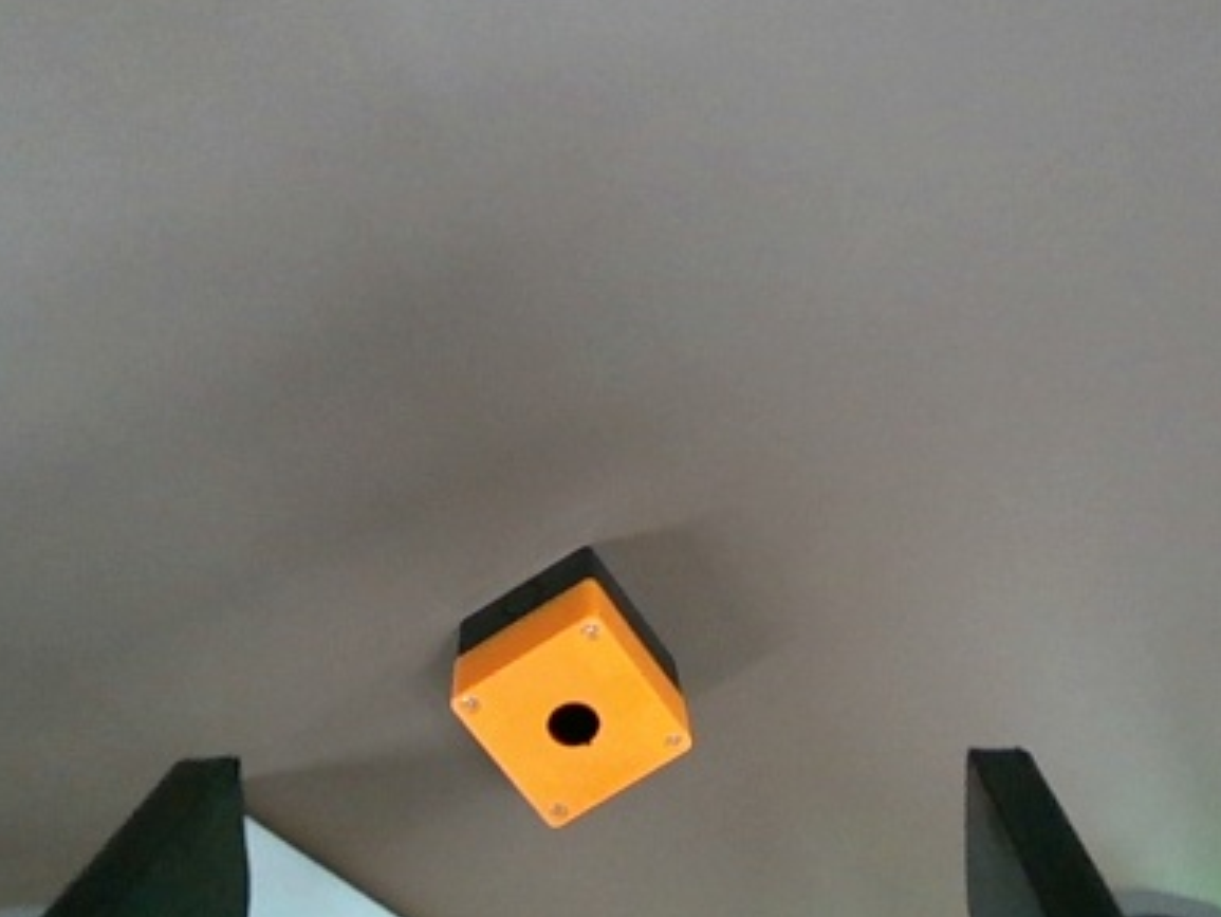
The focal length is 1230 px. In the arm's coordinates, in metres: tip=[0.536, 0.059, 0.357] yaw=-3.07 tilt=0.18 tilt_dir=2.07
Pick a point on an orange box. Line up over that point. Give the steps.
Orange box: pixel (569, 693)
Spot straight below the gripper: (583, 228)
Gap right in the picture ≈ -0.012 m
Gap up in the picture ≈ -0.179 m
Picture right, in the arm's axes = (cos(yaw), sin(yaw)) = (cos(-3.07), sin(-3.07)) = (-0.997, -0.072)
Picture up, in the arm's axes = (-sin(yaw), cos(yaw)) = (0.072, -0.997)
Move = gap right × picture right + gap up × picture up = -0.012 × (-0.997, -0.072) + (-0.179) × (0.072, -0.997) = (-0.001, 0.179) m
Goal = tip + move = (0.536, 0.059) + (-0.001, 0.179) = (0.535, 0.238) m
Length of the move = √((-0.001)² + 0.179²) = 0.179 m
Lined up already (within 0.02 m)? 0.179 ≥ 0.02, so no
